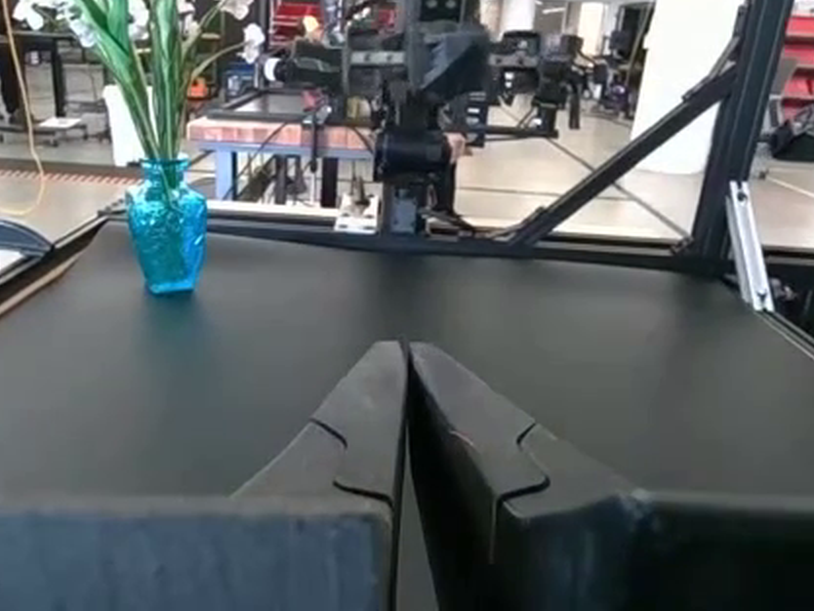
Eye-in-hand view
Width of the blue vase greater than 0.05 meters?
Yes.
